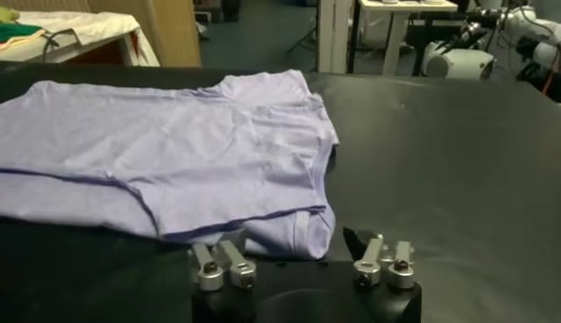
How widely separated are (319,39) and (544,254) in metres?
1.131

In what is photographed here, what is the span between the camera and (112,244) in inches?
10.24

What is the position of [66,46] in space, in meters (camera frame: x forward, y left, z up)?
(0.877, 0.664, 0.367)

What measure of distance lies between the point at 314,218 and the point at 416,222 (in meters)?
0.099

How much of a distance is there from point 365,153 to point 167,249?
0.248 metres

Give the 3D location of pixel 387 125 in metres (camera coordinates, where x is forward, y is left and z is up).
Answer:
(0.411, -0.151, 0.057)

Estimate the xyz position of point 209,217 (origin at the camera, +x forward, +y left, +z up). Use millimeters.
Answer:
(273, 68, -48)

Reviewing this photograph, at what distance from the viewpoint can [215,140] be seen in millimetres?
385

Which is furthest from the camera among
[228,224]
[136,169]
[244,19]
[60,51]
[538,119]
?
[244,19]

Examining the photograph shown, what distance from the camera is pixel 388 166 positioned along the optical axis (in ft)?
1.115

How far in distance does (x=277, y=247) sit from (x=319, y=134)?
178 millimetres

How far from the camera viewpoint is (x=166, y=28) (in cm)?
243.5

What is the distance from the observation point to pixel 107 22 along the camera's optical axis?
3.414 feet

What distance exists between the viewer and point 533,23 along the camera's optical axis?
1.164m

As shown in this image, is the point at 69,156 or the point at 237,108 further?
the point at 237,108

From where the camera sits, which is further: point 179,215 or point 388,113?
point 388,113

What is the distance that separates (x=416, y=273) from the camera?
23.1 centimetres

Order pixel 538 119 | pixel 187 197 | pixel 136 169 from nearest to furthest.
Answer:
pixel 187 197 < pixel 136 169 < pixel 538 119

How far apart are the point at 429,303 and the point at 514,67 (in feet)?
11.176

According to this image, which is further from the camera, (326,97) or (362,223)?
(326,97)

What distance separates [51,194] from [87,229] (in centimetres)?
7.8

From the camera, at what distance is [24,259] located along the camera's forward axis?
0.823 feet

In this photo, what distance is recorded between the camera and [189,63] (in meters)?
2.678
